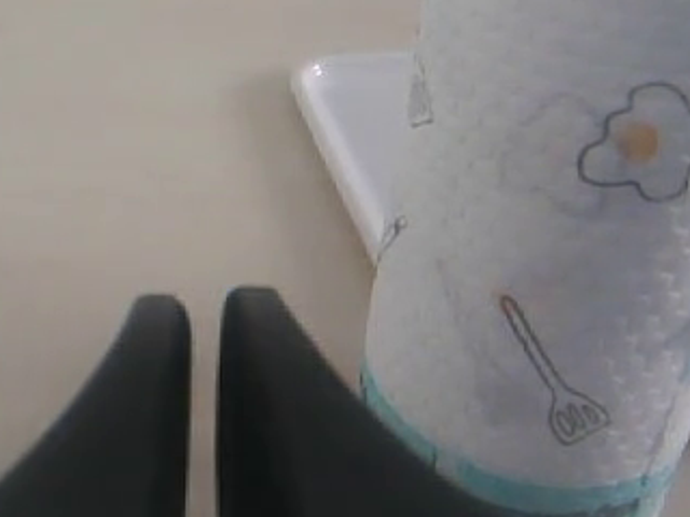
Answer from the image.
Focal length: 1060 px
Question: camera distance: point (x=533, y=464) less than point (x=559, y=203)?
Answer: no

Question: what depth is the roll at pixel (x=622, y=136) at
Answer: approx. 200 mm

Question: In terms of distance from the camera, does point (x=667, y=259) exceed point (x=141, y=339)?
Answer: yes

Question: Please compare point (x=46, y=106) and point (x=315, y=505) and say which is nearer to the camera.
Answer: point (x=315, y=505)

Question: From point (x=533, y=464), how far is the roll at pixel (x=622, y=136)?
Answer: approx. 83 mm

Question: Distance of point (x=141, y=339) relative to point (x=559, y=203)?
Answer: approx. 125 mm

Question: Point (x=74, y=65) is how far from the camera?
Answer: approx. 524 mm

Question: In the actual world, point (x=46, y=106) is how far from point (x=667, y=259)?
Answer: approx. 347 mm

